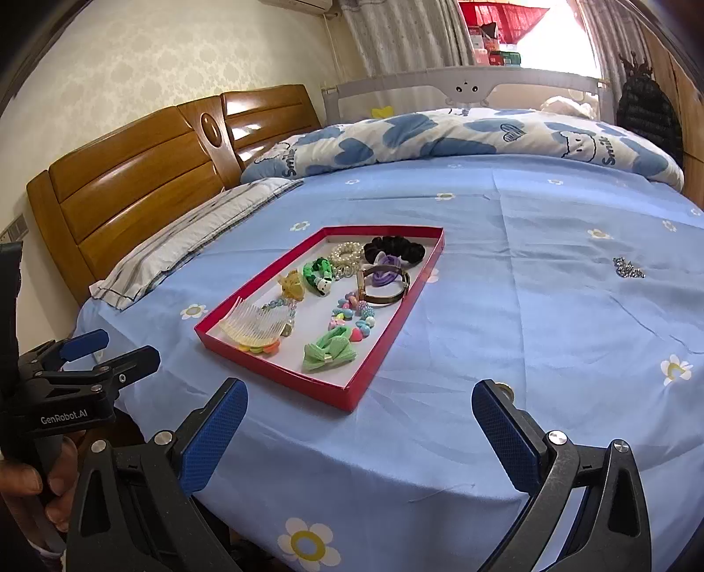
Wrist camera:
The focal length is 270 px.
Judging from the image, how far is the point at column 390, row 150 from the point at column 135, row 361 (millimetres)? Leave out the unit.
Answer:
1008
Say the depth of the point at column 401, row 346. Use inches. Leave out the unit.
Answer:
9.3
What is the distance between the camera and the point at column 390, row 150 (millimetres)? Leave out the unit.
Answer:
891
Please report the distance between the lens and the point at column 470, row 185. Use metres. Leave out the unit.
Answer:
0.566
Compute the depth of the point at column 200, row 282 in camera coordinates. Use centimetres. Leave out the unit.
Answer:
46.2
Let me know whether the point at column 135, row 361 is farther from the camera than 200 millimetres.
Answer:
No.
